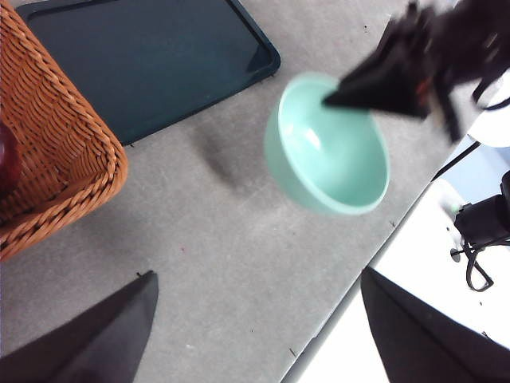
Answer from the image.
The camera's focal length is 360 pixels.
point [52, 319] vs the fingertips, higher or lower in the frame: lower
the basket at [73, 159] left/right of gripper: left
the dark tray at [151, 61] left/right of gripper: left
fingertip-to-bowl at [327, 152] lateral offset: right 6.8 cm
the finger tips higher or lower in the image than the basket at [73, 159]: lower
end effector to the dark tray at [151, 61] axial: 30.9 cm
